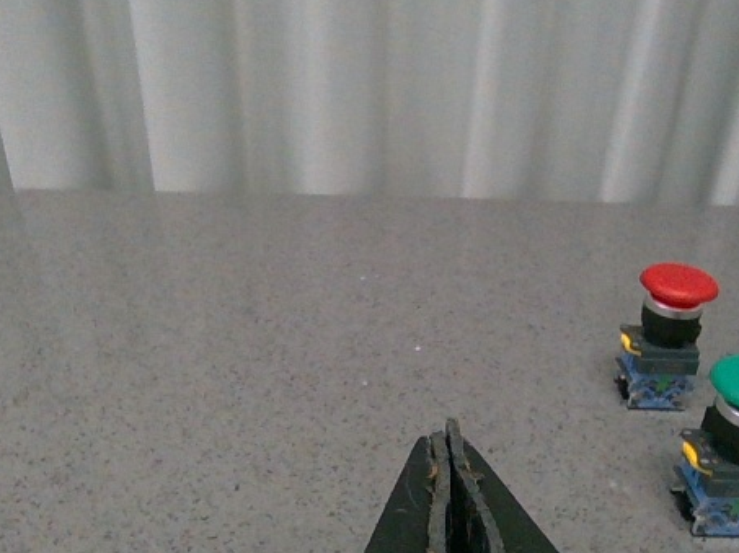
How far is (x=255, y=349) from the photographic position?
0.41 meters

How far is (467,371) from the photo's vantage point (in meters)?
0.39

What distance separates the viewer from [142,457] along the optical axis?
319 millimetres

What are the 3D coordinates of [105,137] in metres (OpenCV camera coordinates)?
(-0.276, -0.144, 0.686)

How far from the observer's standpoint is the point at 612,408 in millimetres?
360

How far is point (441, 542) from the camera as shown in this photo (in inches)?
2.91

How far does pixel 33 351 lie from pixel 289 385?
6.62 inches

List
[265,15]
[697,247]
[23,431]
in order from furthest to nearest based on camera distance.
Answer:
1. [265,15]
2. [697,247]
3. [23,431]

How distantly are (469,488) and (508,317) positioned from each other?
37.8 centimetres

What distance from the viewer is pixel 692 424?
0.35m

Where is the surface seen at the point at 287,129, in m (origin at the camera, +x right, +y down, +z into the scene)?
(-0.081, -0.146, 0.658)

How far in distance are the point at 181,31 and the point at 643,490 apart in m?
0.54

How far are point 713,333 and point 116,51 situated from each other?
1.904 feet

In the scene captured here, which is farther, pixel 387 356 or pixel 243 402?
pixel 387 356

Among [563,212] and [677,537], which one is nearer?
[677,537]

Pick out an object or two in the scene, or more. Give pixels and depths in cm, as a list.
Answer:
- red button (669, 335): 33.8 cm

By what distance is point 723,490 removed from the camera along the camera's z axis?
0.26 metres

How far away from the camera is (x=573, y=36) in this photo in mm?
615
